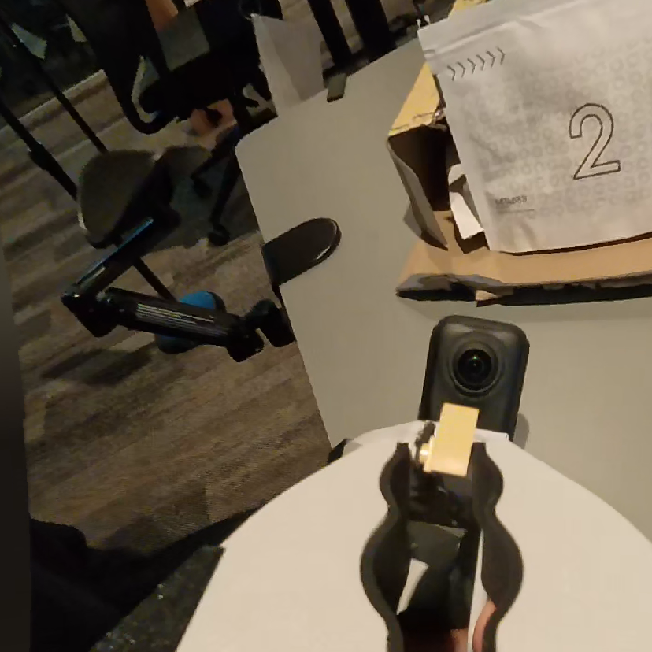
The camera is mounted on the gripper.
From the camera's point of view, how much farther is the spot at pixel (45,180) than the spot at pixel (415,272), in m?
3.352
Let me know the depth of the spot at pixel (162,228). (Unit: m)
0.608
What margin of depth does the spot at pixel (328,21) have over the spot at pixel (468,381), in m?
2.533
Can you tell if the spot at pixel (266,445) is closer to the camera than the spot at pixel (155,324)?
no
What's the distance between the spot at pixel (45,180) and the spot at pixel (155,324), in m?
3.542
